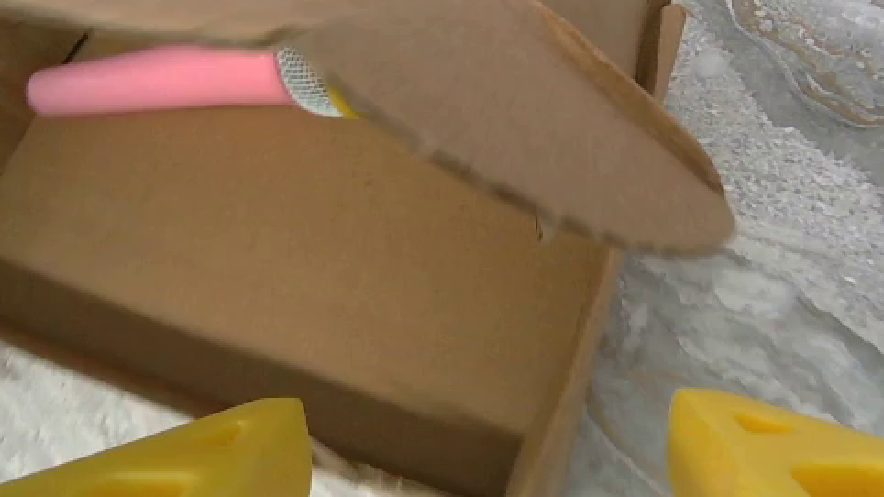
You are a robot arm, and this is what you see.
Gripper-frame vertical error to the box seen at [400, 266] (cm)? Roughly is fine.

Down by 7 centimetres.

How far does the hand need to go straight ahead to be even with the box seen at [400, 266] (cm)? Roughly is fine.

15 centimetres.

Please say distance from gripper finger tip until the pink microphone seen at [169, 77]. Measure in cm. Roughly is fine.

25 centimetres.

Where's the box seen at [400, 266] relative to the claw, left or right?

Left.

